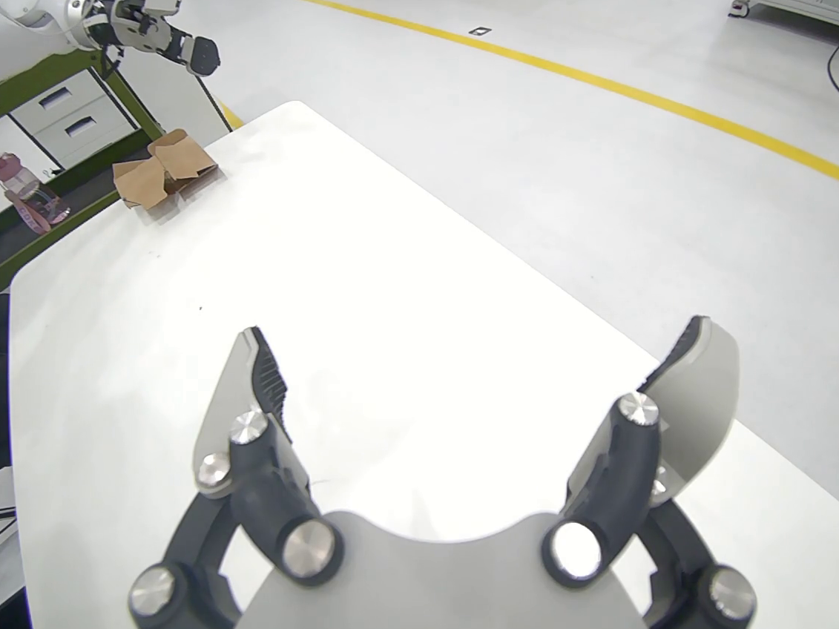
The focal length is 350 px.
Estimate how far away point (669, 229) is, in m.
1.19
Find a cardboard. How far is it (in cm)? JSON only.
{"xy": [176, 163], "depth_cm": 54.8}
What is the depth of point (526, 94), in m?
1.66
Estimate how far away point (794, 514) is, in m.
0.24
